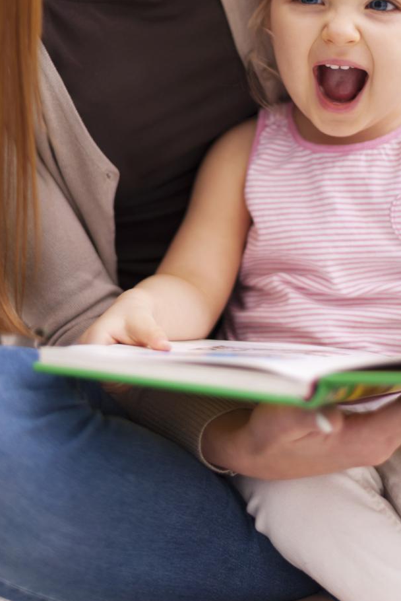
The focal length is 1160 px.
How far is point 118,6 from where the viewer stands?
3.28ft

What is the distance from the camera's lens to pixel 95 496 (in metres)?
0.78

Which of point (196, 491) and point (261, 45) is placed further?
point (261, 45)

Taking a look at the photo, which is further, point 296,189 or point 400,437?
point 296,189

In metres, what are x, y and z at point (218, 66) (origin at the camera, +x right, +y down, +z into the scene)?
(0.02, -0.21, 1.03)

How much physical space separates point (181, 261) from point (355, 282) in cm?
15

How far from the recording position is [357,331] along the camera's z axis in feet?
3.06

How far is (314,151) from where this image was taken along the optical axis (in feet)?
3.22

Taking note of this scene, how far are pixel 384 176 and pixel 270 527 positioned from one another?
0.99 feet

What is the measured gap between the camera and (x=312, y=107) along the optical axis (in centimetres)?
93

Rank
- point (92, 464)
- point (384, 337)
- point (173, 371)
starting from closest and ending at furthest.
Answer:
point (173, 371) → point (92, 464) → point (384, 337)

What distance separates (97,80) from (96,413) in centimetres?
31

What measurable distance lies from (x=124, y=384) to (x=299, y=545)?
0.64 feet

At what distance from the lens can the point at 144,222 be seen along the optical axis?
1065 millimetres

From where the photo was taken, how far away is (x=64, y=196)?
1011mm

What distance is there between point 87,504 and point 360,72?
0.41m

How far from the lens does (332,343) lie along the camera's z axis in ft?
3.05

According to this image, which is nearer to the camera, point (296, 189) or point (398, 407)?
point (398, 407)

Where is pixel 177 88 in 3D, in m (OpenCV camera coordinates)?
(-0.02, -0.19, 1.02)

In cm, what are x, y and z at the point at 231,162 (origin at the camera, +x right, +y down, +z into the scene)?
(3, -12, 101)

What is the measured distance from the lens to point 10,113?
85 cm

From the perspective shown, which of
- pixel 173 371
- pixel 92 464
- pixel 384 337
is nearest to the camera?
pixel 173 371

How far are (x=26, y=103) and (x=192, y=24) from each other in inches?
8.8
